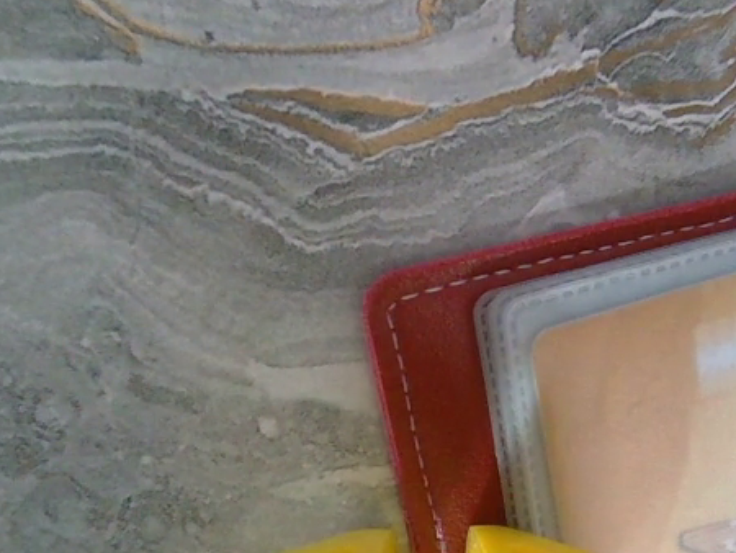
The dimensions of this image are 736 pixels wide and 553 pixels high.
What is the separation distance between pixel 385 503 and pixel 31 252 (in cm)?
5.3

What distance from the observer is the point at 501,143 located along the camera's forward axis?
80 millimetres

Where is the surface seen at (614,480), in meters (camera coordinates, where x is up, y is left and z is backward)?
(-0.028, -0.034, -0.084)

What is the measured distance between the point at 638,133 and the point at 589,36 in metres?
0.014

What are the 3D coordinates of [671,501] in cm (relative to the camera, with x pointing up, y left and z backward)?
(-3.2, -4.3, -8.5)

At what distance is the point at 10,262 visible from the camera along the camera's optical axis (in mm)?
72

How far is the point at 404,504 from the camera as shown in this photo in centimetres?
8.7

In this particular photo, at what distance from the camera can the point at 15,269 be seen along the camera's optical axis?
72 millimetres

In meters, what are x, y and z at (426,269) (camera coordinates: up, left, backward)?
(0.001, -0.007, -0.081)

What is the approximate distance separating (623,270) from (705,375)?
19 mm

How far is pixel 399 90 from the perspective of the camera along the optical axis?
7.6 centimetres

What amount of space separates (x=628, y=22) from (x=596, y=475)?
0.194 ft

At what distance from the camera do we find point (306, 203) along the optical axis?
0.252 ft

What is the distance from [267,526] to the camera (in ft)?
0.277

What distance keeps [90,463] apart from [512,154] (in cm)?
6.4

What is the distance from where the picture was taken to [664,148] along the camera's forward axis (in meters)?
0.085

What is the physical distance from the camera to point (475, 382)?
0.083m
